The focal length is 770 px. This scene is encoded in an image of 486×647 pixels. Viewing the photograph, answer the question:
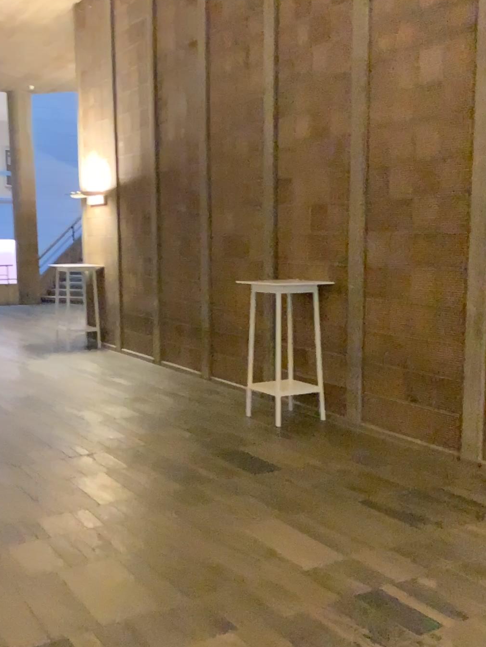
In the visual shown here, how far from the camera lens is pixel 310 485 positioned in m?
4.71

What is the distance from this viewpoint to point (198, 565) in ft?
11.7

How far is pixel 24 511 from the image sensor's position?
4.24 metres

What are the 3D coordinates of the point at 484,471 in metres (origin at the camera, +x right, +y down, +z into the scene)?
(1.55, 0.95, 4.95)

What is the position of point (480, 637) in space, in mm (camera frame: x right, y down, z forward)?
(915, 1210, 2953)

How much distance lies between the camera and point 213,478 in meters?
4.81

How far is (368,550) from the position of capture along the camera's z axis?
376 centimetres

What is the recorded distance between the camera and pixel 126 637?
2923mm

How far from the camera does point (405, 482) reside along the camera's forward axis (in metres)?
4.78

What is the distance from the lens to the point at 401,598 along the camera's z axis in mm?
3277

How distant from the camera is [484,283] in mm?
4951
